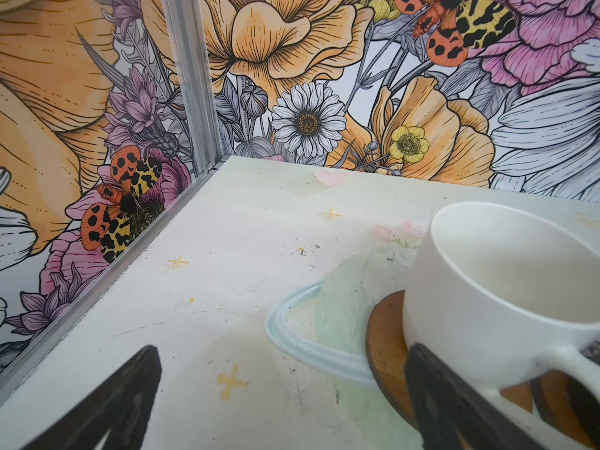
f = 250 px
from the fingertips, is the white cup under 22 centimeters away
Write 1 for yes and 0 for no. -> 1
